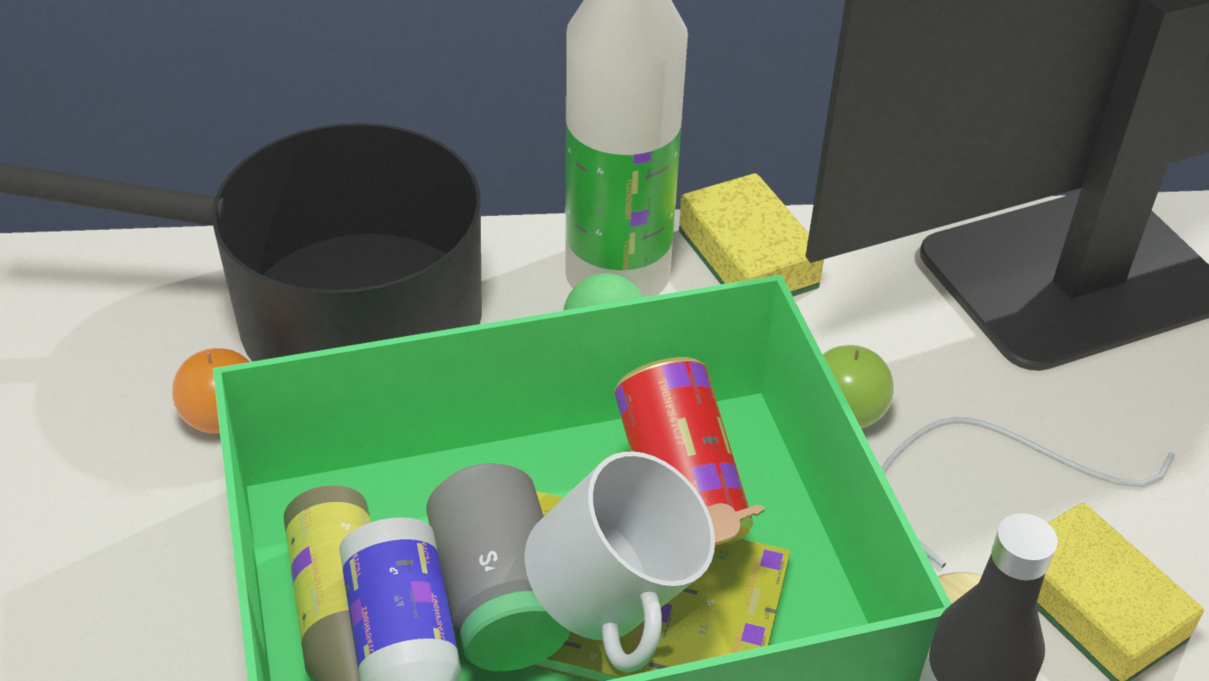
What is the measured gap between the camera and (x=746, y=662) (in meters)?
0.84

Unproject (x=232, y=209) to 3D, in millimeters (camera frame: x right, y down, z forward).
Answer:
(-288, -101, 1158)

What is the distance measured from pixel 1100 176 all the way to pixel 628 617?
530mm

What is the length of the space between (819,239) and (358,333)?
0.34 meters

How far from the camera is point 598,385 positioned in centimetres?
109.5

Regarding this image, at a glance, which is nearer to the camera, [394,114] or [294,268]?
[294,268]

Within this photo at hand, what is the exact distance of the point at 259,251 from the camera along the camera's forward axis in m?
1.22

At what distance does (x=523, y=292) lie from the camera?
122.9cm

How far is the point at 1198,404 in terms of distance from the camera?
1156 mm

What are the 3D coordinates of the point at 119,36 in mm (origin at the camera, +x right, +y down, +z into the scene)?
(-470, -294, 1452)

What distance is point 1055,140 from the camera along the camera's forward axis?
112.2cm

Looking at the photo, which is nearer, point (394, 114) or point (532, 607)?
point (532, 607)

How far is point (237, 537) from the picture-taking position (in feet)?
2.93

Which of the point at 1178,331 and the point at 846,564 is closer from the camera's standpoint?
the point at 846,564

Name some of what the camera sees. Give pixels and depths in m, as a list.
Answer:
- mug [641,534]: 0.959 m
- jar [491,566]: 0.920 m

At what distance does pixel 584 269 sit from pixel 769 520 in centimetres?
26.9

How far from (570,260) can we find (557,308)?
4.0cm

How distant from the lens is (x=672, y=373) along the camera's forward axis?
1002 mm
